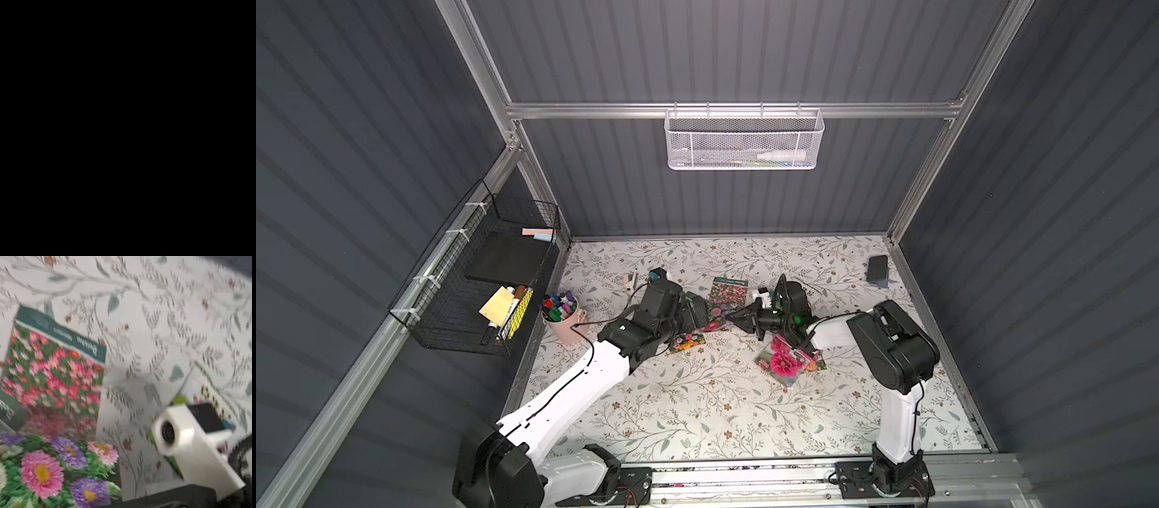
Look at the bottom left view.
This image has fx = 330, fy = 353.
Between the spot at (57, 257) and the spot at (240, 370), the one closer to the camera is the spot at (57, 257).
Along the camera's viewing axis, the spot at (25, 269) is 15 inches out.
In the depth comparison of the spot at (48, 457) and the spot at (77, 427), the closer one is the spot at (48, 457).
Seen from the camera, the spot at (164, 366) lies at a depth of 18 inches.
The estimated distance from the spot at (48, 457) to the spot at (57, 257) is 10 inches.
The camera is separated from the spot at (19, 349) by 13 inches.
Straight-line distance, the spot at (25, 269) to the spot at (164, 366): 8 inches.
